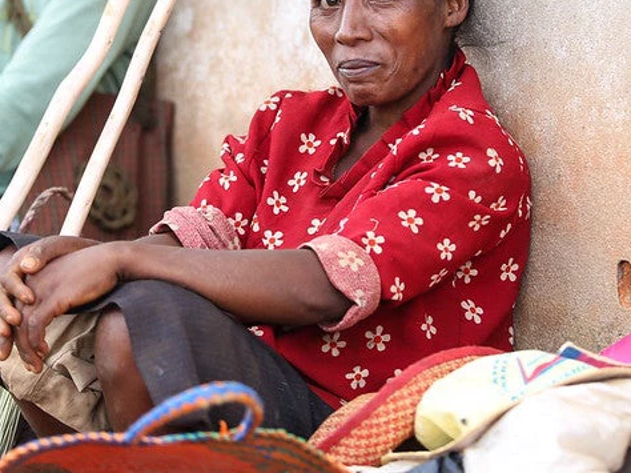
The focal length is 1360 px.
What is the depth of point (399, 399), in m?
1.938
